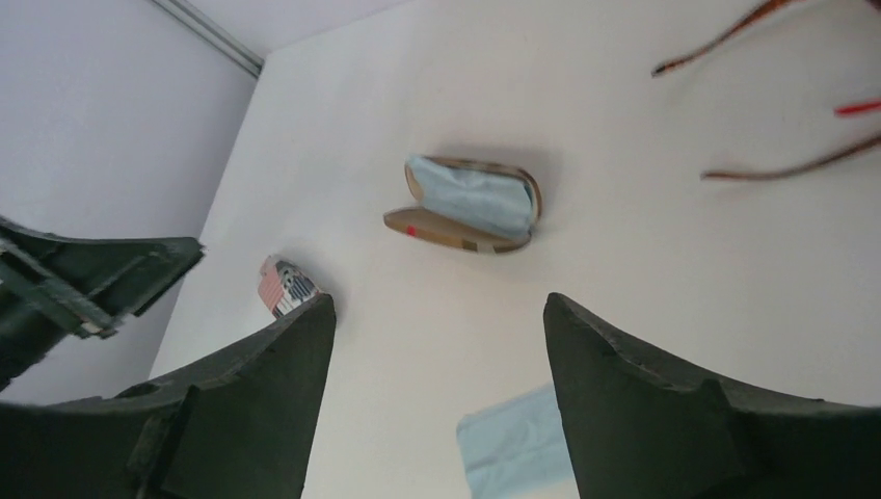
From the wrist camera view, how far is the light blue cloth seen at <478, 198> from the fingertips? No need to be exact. 29 centimetres.
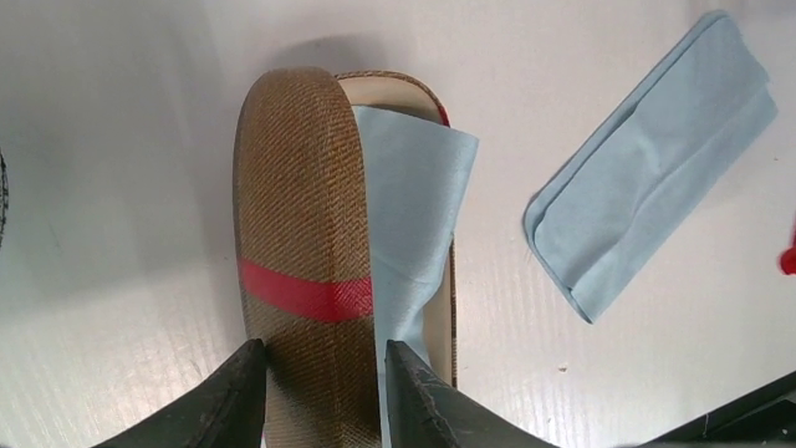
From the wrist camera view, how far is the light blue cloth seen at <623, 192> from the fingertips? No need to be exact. 17 centimetres.
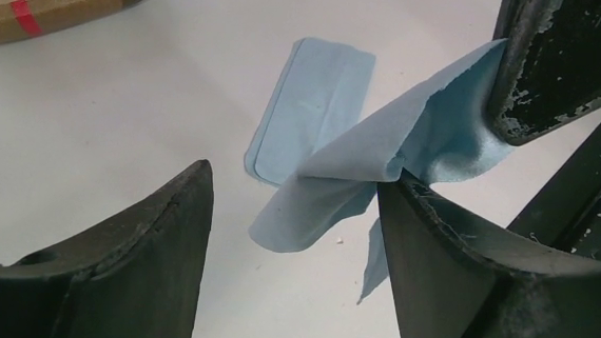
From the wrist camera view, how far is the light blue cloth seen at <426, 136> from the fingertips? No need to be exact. 5 centimetres.
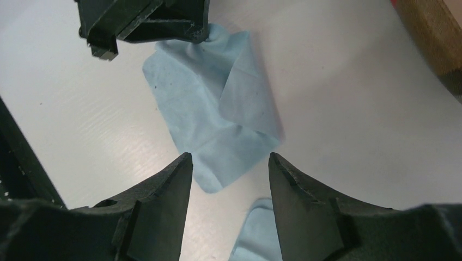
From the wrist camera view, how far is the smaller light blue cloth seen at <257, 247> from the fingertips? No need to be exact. 9 centimetres.
